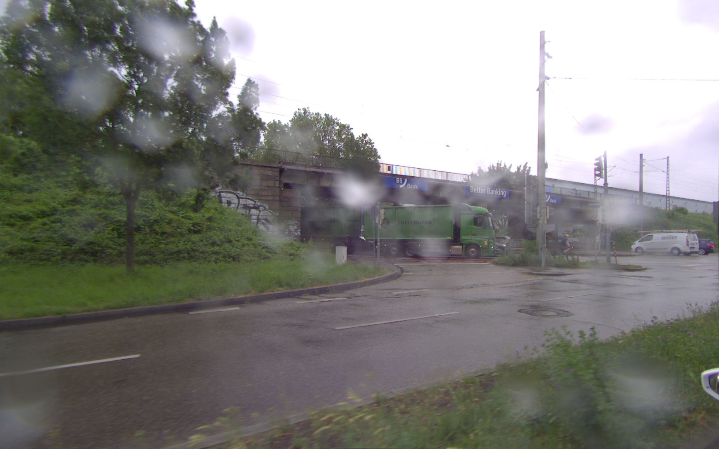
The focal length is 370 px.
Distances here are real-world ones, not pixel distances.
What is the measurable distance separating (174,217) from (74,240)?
4665 millimetres

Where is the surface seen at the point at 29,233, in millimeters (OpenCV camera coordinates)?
(-11966, 214, 13235)

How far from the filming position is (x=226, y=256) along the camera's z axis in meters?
15.2

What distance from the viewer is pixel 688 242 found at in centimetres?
3194

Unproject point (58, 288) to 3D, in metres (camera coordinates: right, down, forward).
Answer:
(-7.46, 1.44, 9.04)

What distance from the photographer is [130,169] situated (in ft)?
35.8

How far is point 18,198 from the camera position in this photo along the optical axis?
596 inches

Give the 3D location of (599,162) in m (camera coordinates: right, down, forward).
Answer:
(15.23, -4.01, 23.68)

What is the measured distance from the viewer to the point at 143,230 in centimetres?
1600

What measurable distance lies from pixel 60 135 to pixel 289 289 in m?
6.35

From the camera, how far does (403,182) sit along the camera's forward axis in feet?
107

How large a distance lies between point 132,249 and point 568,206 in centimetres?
5347

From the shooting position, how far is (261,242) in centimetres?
1895

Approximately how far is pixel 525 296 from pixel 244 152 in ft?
34.4

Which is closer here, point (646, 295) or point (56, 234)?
point (646, 295)

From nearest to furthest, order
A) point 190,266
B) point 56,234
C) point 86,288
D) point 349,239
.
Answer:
1. point 86,288
2. point 190,266
3. point 56,234
4. point 349,239

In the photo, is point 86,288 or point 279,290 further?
point 279,290

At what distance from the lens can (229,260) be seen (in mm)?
14426

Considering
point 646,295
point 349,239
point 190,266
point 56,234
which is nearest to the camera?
point 646,295

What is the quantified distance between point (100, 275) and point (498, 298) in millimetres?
11135

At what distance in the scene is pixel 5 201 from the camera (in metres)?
14.8

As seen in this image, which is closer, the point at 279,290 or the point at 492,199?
the point at 279,290

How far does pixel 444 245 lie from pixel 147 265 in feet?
64.0
